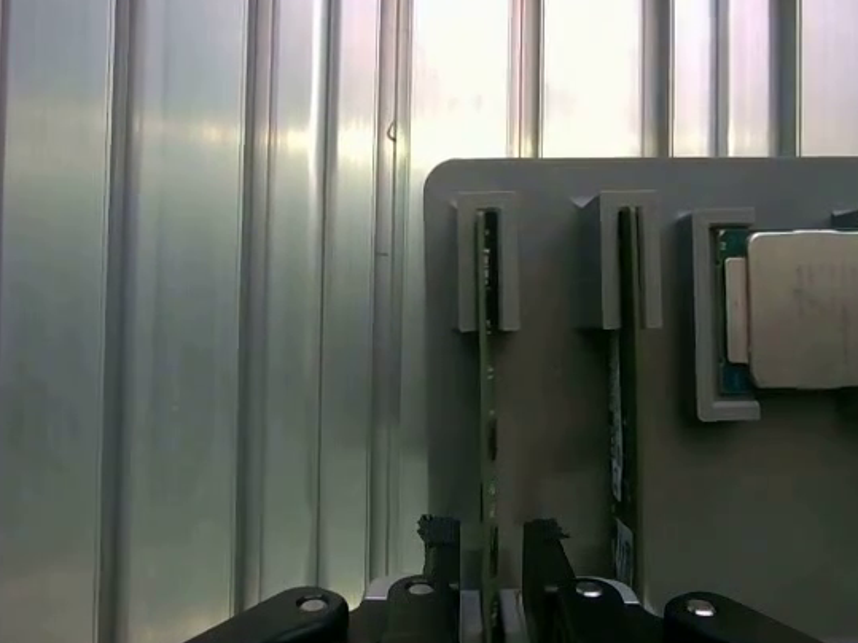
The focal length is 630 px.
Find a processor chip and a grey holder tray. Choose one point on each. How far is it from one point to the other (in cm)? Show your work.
Processor chip: pixel (812, 309), depth ≈ 16.8 cm
Grey holder tray: pixel (748, 554), depth ≈ 18.0 cm
Gap in the image plane ≈ 7.2 cm
Depth gap = 18.0 − 16.8 = 1.2 cm
Total distance = √(gap in the image plane² + depth gap²) = √(7.2² + 1.2²) = 7.3 cm
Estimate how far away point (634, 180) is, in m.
0.183
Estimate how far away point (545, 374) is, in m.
0.180
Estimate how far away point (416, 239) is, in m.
0.186
